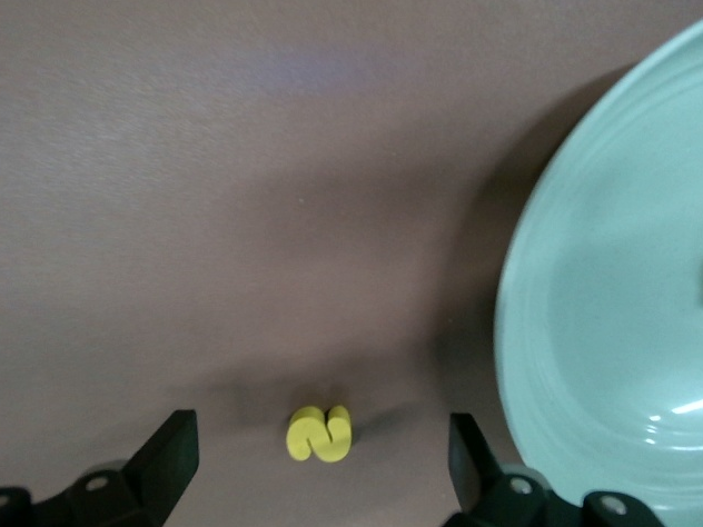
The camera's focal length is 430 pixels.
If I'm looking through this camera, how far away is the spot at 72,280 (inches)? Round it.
6
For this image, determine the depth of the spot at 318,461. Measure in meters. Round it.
0.17
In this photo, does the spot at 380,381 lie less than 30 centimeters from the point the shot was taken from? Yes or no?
Yes.
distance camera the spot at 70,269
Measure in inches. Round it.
6
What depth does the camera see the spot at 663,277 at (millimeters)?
154
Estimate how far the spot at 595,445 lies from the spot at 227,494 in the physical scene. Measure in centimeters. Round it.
15
